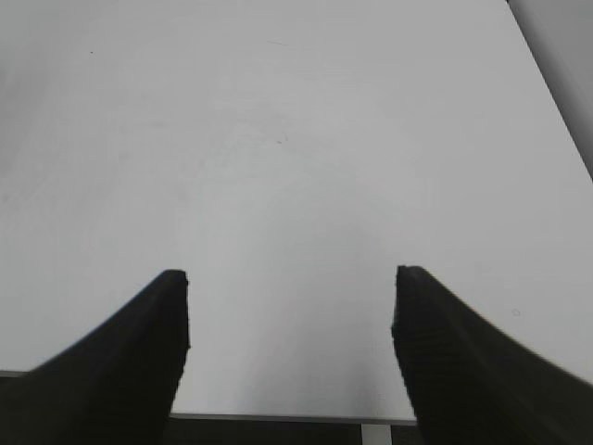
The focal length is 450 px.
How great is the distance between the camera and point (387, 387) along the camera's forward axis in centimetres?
32.9

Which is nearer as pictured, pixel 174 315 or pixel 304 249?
pixel 174 315

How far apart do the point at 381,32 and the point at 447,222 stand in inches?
12.07

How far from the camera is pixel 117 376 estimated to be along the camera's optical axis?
0.07 metres

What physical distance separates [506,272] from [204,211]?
27.0 cm

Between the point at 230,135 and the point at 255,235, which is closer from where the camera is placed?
the point at 255,235

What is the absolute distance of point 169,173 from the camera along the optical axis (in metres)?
0.44

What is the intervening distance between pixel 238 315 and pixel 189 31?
397 mm

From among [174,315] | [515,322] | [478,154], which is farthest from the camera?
[478,154]

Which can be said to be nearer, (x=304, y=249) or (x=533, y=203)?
(x=304, y=249)

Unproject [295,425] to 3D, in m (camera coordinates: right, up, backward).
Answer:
(-0.002, -0.152, -0.316)

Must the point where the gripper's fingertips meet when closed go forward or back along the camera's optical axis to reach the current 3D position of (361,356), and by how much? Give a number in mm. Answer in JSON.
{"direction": "forward", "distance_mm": 220}

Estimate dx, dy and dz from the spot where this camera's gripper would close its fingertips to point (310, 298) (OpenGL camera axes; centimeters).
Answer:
(1.1, -5.0, -24.7)

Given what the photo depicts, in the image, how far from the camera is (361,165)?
1.508 ft

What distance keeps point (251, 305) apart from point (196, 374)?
64 mm

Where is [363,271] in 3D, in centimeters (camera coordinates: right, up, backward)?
(5.5, -5.6, -38.5)

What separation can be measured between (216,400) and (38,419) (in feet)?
0.92

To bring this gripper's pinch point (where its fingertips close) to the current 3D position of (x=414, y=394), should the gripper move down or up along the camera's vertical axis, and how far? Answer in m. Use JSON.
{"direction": "down", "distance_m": 0.019}

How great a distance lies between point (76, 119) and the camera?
48.3 centimetres

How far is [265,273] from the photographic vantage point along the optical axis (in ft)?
1.25

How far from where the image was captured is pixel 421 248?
0.40m

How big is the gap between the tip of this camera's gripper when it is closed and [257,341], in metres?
0.24

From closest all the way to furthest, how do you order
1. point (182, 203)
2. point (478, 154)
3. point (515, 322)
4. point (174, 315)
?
point (174, 315) < point (515, 322) < point (182, 203) < point (478, 154)

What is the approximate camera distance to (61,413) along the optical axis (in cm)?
6.2

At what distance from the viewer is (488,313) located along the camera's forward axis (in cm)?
36.7

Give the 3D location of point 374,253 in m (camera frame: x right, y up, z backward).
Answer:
(0.067, -0.042, -0.396)

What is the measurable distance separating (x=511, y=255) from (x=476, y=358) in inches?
14.18
